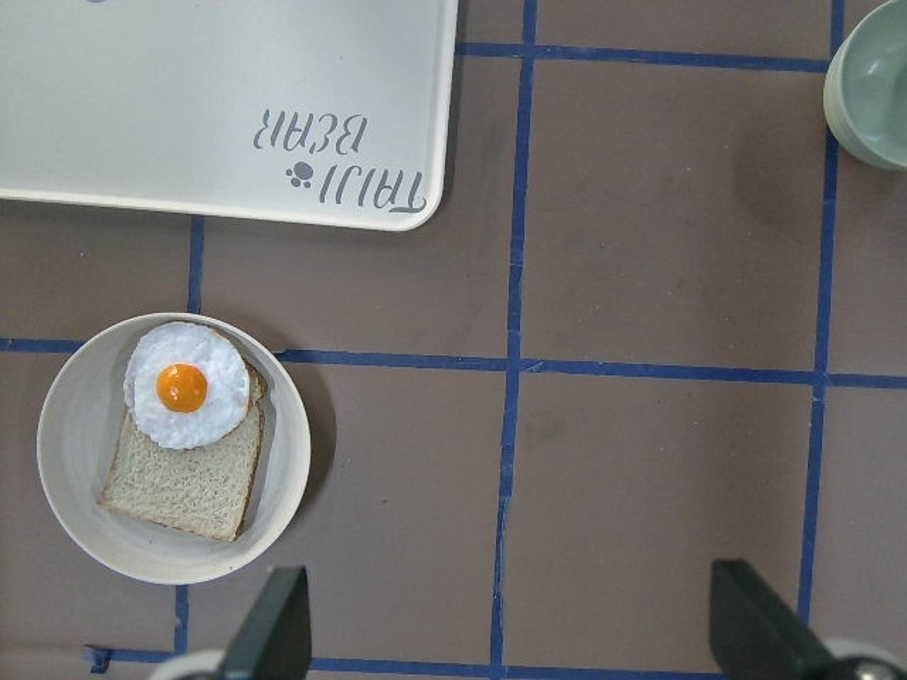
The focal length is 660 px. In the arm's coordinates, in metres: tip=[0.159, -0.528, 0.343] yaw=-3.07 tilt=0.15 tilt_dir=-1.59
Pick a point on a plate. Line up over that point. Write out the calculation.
Plate: pixel (82, 411)
Where the gripper would land: (469, 432)
Offset right in the image ≈ -0.288 m
Offset up in the image ≈ 0.024 m
Image right, in the arm's axes = (cos(yaw), sin(yaw)) = (cos(-3.07), sin(-3.07)) = (-0.997, -0.072)
Image up, in the arm's axes = (-sin(yaw), cos(yaw)) = (0.072, -0.997)
Move = offset right · image right + offset up · image up = -0.288 · (-0.997, -0.072) + 0.024 · (0.072, -0.997) = (0.289, -0.003) m
New position = tip + move = (0.159, -0.528) + (0.289, -0.003) = (0.448, -0.531) m
Distance to move = √(0.289² + (-0.003)²) = 0.289 m
Already lined up (within 0.02 m)? 0.289 ≥ 0.02, so no
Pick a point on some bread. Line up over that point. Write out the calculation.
Bread: pixel (193, 489)
Where the gripper would land: (469, 432)
Offset right in the image ≈ -0.205 m
Offset up in the image ≈ -0.035 m
Image right, in the arm's axes = (cos(yaw), sin(yaw)) = (cos(-3.07), sin(-3.07)) = (-0.997, -0.072)
Image up, in the arm's axes = (-sin(yaw), cos(yaw)) = (0.072, -0.997)
Move = offset right · image right + offset up · image up = -0.205 · (-0.997, -0.072) + (-0.035) · (0.072, -0.997) = (0.202, 0.050) m
New position = tip + move = (0.159, -0.528) + (0.202, 0.050) = (0.361, -0.478) m
Distance to move = √(0.202² + 0.050²) = 0.208 m
Already lined up (within 0.02 m)? 0.208 ≥ 0.02, so no
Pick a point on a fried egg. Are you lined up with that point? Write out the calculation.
Fried egg: pixel (187, 374)
Where the gripper would land: (469, 432)
Offset right in the image ≈ -0.201 m
Offset up in the image ≈ 0.050 m
Image right, in the arm's axes = (cos(yaw), sin(yaw)) = (cos(-3.07), sin(-3.07)) = (-0.997, -0.072)
Image up, in the arm's axes = (-sin(yaw), cos(yaw)) = (0.072, -0.997)
Move = offset right · image right + offset up · image up = -0.201 · (-0.997, -0.072) + 0.050 · (0.072, -0.997) = (0.204, -0.035) m
New position = tip + move = (0.159, -0.528) + (0.204, -0.035) = (0.363, -0.563) m
Distance to move = √(0.204² + (-0.035)²) = 0.207 m
Lined up (within 0.02 m)? 0.207 ≥ 0.02, so no
